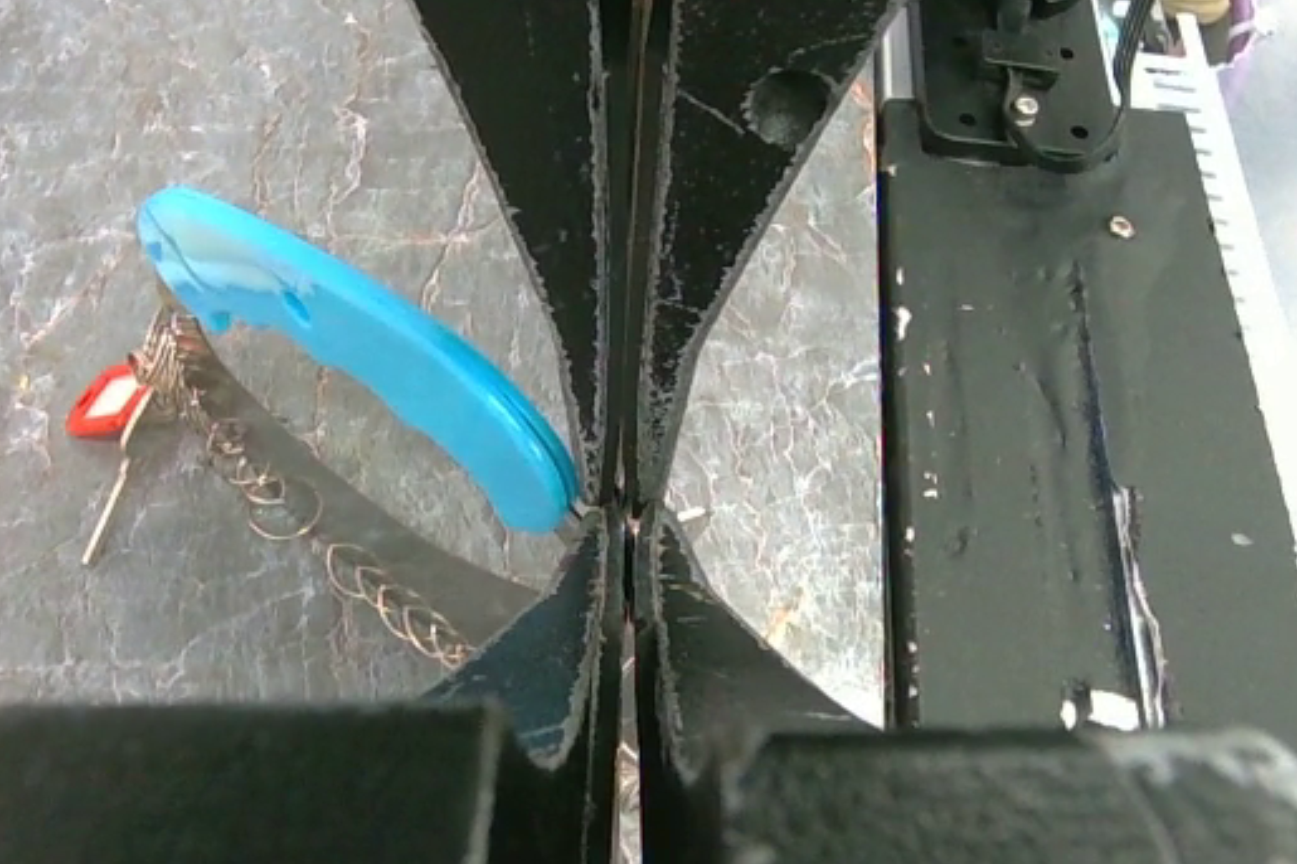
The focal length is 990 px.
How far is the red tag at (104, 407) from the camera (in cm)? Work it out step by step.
Physical size ≈ 2.1 cm
Endpoints: (85, 436), (130, 372)
Size in the image = sqrt((130 - 85)^2 + (436 - 372)^2) = 78 px
Depth = focal length * physical size / size in the image = 990 * 2.1 / 78 = 26.7 cm
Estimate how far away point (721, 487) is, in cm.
28.1
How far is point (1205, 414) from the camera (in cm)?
29.8
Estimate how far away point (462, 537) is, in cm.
26.8
